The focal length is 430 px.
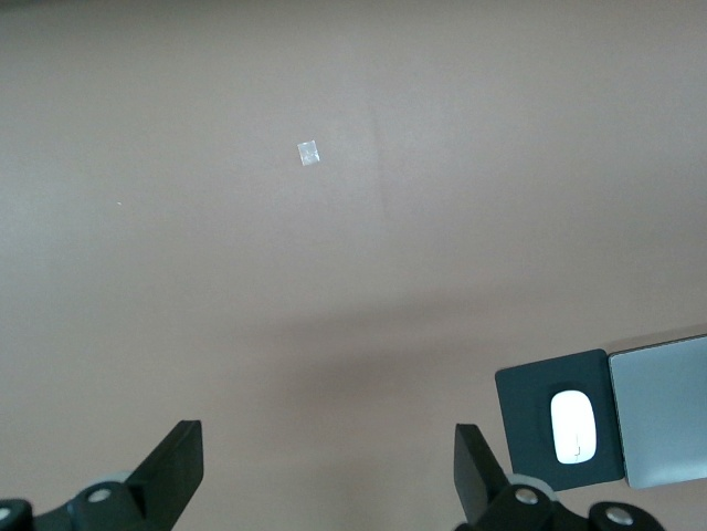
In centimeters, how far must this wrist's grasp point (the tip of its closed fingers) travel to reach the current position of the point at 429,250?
46.2

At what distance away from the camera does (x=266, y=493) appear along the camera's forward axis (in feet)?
2.16

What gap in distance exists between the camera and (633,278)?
1.970 ft

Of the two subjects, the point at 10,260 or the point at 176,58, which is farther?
the point at 10,260

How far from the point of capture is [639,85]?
0.57 m

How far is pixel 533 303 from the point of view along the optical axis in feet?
2.00

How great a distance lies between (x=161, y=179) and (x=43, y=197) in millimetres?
176

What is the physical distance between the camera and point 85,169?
60.1cm

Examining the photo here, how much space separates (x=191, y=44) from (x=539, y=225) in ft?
1.76

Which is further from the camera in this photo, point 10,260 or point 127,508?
point 10,260

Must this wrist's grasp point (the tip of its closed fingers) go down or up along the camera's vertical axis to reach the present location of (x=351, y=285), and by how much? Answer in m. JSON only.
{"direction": "up", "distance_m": 0.040}

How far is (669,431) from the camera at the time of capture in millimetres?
621

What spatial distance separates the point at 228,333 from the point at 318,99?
14.01 inches

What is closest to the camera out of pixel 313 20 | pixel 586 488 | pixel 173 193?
pixel 313 20

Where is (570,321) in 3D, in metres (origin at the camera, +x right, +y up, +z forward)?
(0.306, -0.073, 0.611)

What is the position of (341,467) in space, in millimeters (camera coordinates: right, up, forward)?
(-23, -300, 650)

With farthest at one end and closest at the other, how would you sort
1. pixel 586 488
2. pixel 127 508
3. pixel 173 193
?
pixel 586 488, pixel 173 193, pixel 127 508

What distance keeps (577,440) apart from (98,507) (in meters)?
0.67

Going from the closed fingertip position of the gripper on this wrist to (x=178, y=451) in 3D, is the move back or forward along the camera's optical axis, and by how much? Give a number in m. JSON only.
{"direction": "back", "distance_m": 0.034}

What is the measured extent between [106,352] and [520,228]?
2.072ft

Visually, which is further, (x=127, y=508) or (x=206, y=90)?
(x=206, y=90)

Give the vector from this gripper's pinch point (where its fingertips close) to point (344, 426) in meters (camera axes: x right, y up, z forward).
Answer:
(-0.009, -0.172, 0.477)

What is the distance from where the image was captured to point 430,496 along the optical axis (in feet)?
2.14

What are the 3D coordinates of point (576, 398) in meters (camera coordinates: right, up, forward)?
(0.317, -0.186, 0.616)

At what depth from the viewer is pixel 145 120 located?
59.0cm

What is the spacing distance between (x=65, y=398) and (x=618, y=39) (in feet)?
3.08

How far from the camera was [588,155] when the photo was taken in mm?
580
